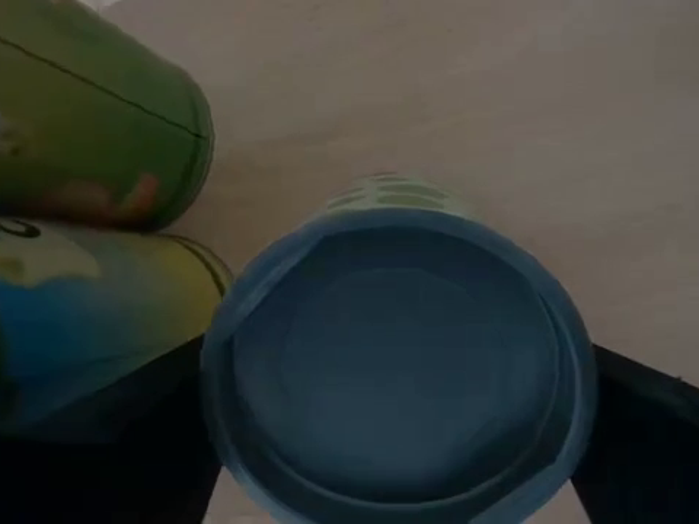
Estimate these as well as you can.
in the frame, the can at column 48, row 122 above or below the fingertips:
above
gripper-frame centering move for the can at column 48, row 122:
3 inches to the left and 2 inches up
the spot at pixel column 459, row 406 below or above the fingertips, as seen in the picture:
below
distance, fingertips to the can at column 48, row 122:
4 inches
